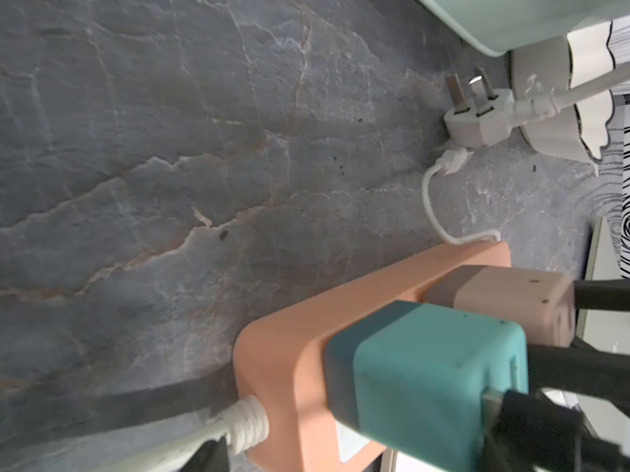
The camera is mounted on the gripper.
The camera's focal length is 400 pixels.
> Based on this wrist cam shot, is the teal charger left of where the TCP is now? Yes or no?
No.
> Based on this wrist cam shot, is the peach power strip left of where the TCP is now? Yes or no?
Yes.
> How far forward is the teal charger, measured from the fingertips along where the gripper points?
Approx. 0.5 in.
